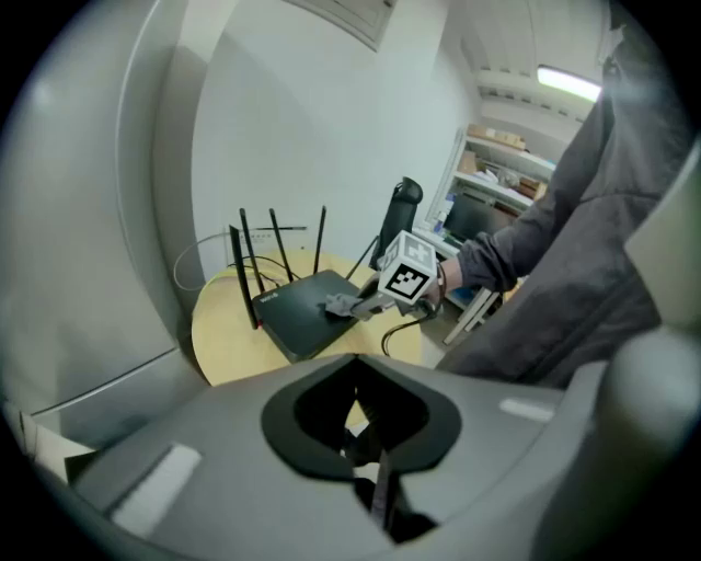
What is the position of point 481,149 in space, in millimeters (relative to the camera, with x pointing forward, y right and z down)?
(1129, 1255, -1286)

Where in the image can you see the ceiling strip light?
(569,78)

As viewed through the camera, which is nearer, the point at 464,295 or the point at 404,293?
the point at 404,293

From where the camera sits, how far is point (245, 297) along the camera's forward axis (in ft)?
0.800

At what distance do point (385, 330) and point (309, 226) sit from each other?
19.36 inches

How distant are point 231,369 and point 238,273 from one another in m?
0.167

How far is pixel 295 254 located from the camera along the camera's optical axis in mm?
585

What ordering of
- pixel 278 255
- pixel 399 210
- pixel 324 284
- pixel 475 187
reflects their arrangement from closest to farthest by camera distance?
pixel 324 284, pixel 278 255, pixel 399 210, pixel 475 187

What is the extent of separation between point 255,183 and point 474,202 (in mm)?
1577

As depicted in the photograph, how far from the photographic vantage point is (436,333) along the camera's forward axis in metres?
1.523

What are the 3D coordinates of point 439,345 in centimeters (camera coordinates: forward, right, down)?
(139.5, 80.6, 62.5)

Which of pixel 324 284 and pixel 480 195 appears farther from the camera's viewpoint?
pixel 480 195

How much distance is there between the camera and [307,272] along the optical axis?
1.697 ft

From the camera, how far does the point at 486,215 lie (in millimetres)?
1121

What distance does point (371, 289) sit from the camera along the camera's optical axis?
34.7cm

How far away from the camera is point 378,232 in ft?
3.121

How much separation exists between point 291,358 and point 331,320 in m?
0.108

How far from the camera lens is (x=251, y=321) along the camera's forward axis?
270 millimetres
